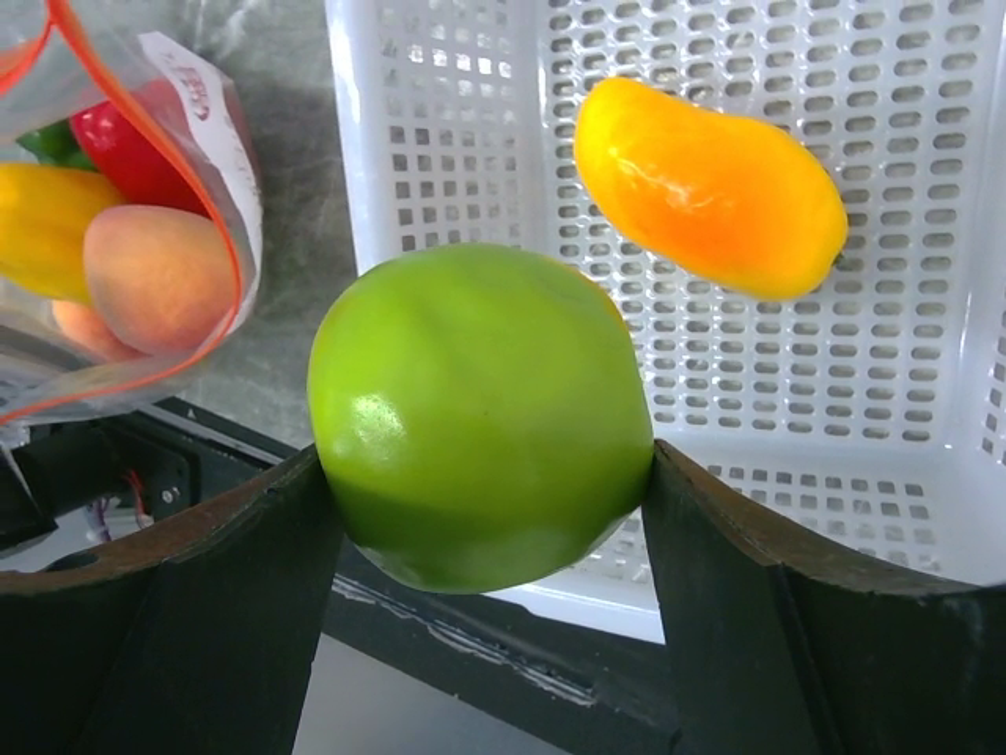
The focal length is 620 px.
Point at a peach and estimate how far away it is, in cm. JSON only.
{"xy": [159, 274], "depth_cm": 28.1}
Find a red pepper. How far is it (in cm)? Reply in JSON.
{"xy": [117, 148], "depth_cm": 29.1}
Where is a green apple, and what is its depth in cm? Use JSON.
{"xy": [480, 417], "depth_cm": 11.1}
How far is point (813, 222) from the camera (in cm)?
22.4
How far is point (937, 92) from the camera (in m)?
0.24
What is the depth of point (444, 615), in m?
0.42
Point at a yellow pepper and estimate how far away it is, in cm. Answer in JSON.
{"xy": [51, 203], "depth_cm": 30.0}
